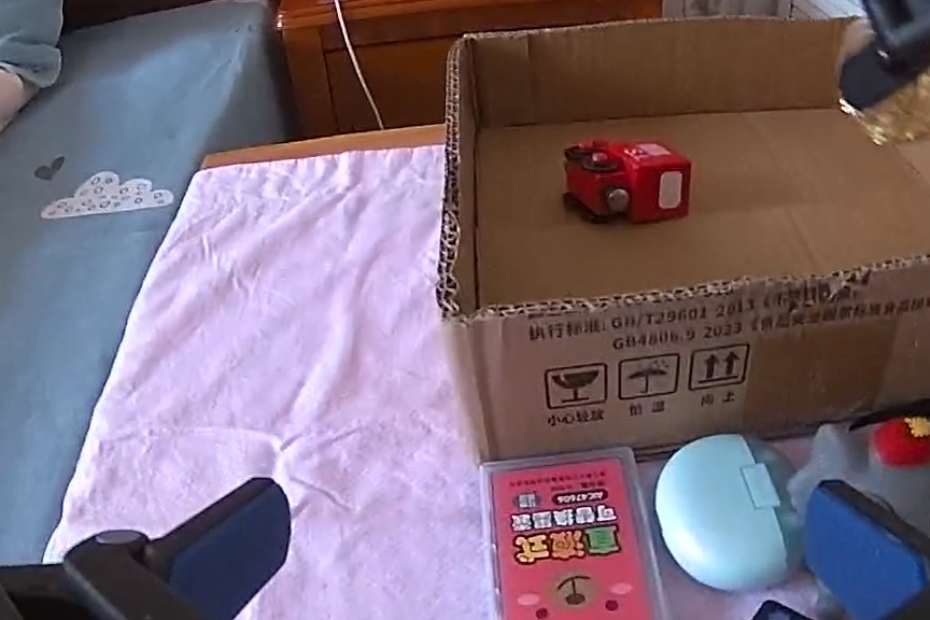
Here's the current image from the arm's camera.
Suppose a depth sensor's output is colored so far things are bright and near things are dark. Which of the wooden nightstand located at (409, 3) or the red toy train located at (637, 183) shows up brighter?
1: the red toy train
2: the wooden nightstand
2

Suppose the length of the cardboard box located at (840, 319) minus the length of the red toy train located at (637, 183) came out below zero. Must something have gone wrong?
1: no
2: yes
2

Which side of the red toy train located at (637, 183), right or left as the camera sees it, would you poke so that it slides farther from the wooden nightstand located at (409, 3)?
1: left
2: right
1

Which way should the gripper drift, left or right, to bump into the cardboard box located at (840, 319)?
1: right
2: left
1

